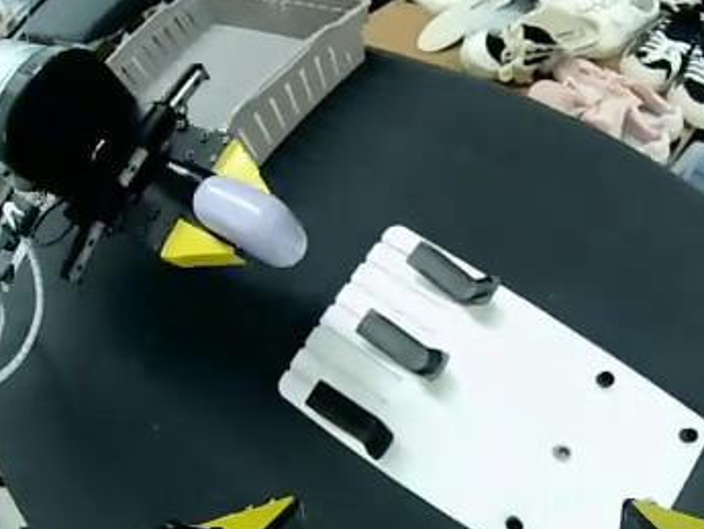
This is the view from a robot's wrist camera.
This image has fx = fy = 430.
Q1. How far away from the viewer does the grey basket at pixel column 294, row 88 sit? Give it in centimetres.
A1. Estimated at 39.3 cm.

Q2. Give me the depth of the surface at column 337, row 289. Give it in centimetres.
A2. Roughly 34.6 cm.

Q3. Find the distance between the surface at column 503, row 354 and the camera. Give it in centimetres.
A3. 28.4 cm, roughly.

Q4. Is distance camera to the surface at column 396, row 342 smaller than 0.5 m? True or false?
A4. True.

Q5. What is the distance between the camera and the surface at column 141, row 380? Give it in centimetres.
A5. I'd say 36.9 cm.

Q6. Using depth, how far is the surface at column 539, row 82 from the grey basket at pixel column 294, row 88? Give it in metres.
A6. ~0.448 m

